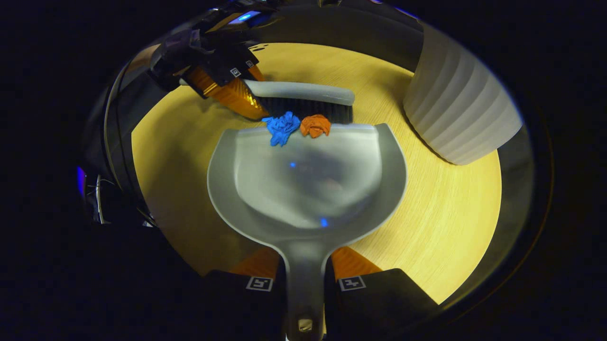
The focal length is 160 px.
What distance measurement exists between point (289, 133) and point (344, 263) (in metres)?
0.17

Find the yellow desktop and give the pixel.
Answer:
(450, 213)

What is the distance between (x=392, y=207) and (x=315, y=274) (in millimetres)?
87

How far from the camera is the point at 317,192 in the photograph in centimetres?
16.0

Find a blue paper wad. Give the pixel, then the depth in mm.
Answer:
(281, 128), 177 mm

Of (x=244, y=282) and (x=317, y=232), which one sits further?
(x=317, y=232)

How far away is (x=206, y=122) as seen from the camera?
0.23m

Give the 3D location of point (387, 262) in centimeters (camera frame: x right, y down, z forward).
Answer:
(10.1, 12.1, 13.4)

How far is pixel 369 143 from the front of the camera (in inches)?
6.67

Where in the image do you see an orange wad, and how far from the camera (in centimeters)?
(315, 125), 17.0 centimeters

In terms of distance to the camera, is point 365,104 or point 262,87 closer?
point 262,87

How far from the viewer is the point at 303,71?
26.5cm

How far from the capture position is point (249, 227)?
12.7cm

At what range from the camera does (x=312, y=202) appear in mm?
156

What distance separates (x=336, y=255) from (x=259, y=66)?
47.2 centimetres

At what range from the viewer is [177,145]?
219 mm

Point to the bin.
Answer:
[460,113]

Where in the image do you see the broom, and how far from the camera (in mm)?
(303,94), 147 mm

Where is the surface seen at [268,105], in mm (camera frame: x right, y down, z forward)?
(-47, -100, 173)

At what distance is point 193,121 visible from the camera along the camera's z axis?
23.6 centimetres

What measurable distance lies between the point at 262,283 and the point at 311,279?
37 mm

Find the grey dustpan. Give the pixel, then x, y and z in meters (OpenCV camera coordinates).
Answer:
[308,189], at (0.004, 0.019, 0.162)

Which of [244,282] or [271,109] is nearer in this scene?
[244,282]
